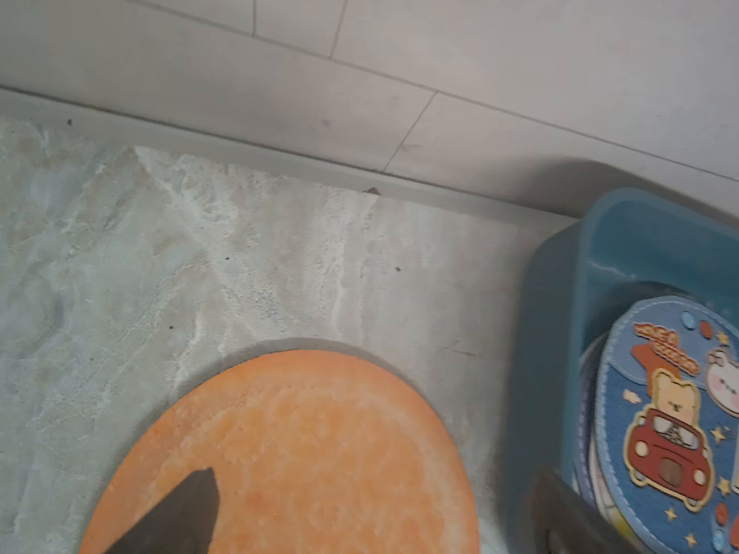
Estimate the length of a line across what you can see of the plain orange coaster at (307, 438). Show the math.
Real size ≈ 19.2 cm
Edge pixels: (117, 468), (464, 468)
Size in the image = 464 − 117 = 347 px
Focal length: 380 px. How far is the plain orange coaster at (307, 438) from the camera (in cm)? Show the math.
Depth = focal length × real size ÷ size in the image = 380 × 19.2 ÷ 347 = 21.0 cm
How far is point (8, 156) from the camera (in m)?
0.195
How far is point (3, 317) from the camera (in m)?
0.183
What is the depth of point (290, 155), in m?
0.242
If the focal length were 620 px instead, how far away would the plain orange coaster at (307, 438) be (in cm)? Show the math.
Depth = focal length × real size ÷ size in the image = 620 × 19.2 ÷ 347 = 34.3 cm
